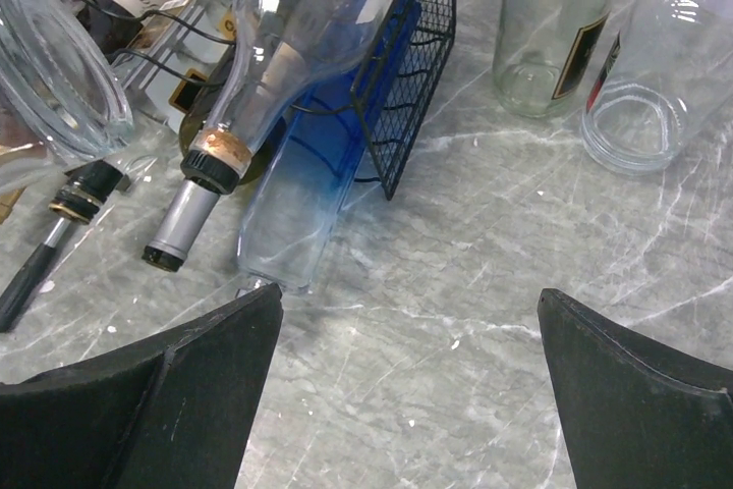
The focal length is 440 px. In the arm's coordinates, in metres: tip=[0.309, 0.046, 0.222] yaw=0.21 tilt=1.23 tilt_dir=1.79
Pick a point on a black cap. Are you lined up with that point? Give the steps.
Black cap: at (208, 170)
Where the gripper would land if it went straight down: (432, 361)
Gap right in the picture ≈ -0.105 m
Gap up in the picture ≈ 0.077 m
Picture right, in the arm's axes = (cos(yaw), sin(yaw)) = (cos(0.21), sin(0.21)) = (0.978, 0.208)
Picture up, in the arm's axes = (-sin(yaw), cos(yaw)) = (-0.208, 0.978)
Move = gap right × picture right + gap up × picture up = -0.105 × (0.978, 0.208) + 0.077 × (-0.208, 0.978) = (-0.119, 0.053) m
New position = tip + move = (0.309, 0.046) + (-0.119, 0.053) = (0.190, 0.099) m
Length of the move = √((-0.119)² + 0.053²) = 0.130 m
Lined up (within 0.02 m)? 0.130 ≥ 0.02, so no
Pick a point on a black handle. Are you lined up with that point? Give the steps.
Black handle: at (12, 303)
Where the gripper would land if it went straight down: (432, 361)
Gap right in the picture ≈ -0.359 m
Gap up in the picture ≈ 0.048 m
Picture right, in the arm's axes = (cos(yaw), sin(yaw)) = (cos(0.21), sin(0.21)) = (0.978, 0.208)
Picture up, in the arm's axes = (-sin(yaw), cos(yaw)) = (-0.208, 0.978)
Move = gap right × picture right + gap up × picture up = -0.359 × (0.978, 0.208) + 0.048 × (-0.208, 0.978) = (-0.361, -0.028) m
New position = tip + move = (0.309, 0.046) + (-0.361, -0.028) = (-0.052, 0.018) m
Length of the move = √((-0.361)² + (-0.028)²) = 0.362 m
Lined up (within 0.02 m)? 0.362 ≥ 0.02, so no
